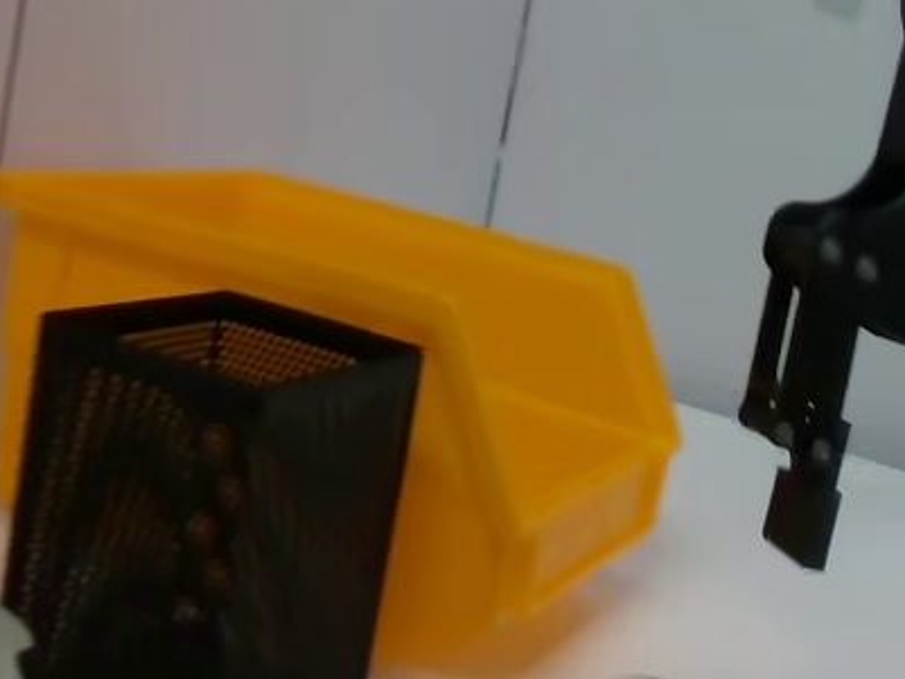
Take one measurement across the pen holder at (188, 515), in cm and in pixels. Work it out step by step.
Physical size ≈ 9.7 cm
Opposite edges: (18, 486), (391, 541)
Size in the image = √((391 - 18)² + (541 - 486)²) = 377 px
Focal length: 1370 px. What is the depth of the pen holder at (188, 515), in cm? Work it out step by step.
Depth = focal length × physical size / size in the image = 1370 × 9.7 / 377 = 35.2 cm
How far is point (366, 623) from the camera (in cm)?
38.7
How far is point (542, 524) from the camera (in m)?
0.418
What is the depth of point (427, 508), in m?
0.417
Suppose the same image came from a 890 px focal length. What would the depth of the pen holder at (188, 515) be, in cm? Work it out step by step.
Depth = focal length × physical size / size in the image = 890 × 9.7 / 377 = 22.9 cm
